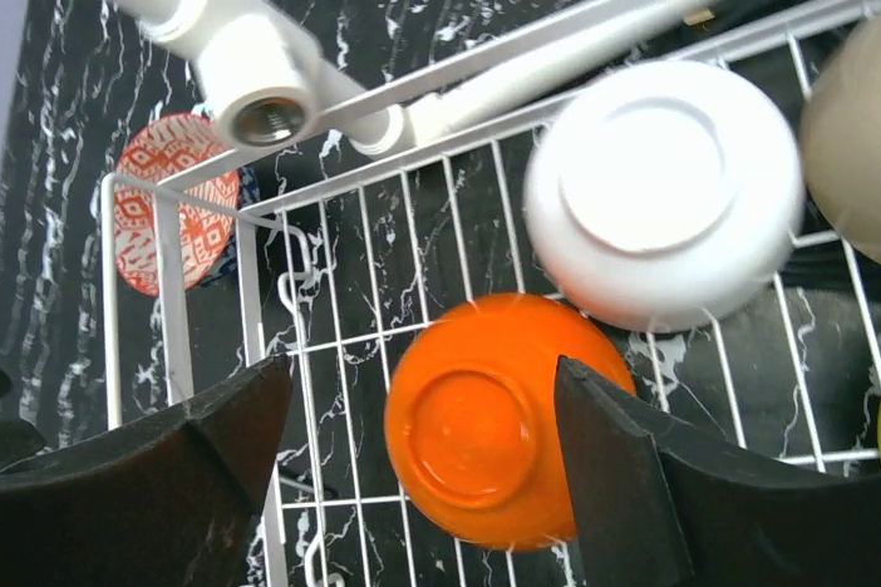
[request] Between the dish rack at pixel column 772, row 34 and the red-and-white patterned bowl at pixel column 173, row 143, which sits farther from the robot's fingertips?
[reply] The red-and-white patterned bowl
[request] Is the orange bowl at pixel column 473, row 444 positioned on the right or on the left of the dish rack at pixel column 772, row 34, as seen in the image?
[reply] Left
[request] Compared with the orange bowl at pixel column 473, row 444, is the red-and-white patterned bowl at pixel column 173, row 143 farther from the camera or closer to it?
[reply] Farther
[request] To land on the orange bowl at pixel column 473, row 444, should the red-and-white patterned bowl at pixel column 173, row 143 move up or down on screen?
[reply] Down
